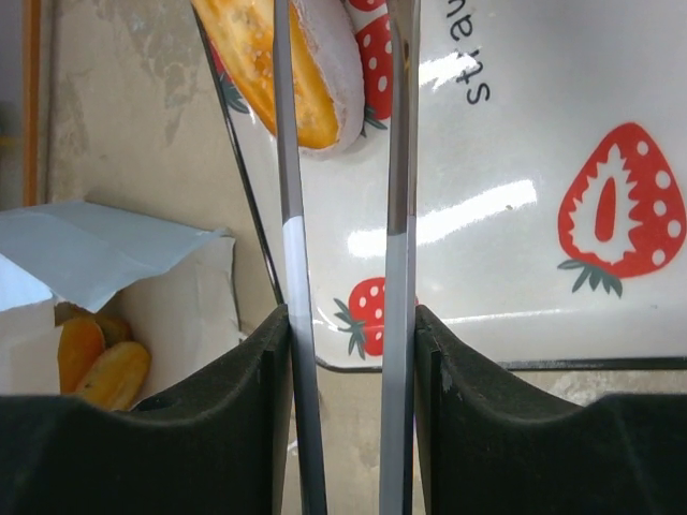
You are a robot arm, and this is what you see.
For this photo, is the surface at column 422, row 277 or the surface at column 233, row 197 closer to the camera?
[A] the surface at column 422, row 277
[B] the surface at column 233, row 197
[A]
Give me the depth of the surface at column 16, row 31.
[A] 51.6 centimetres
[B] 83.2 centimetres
[A]
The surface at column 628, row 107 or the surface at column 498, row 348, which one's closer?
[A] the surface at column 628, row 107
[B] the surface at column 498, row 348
[A]
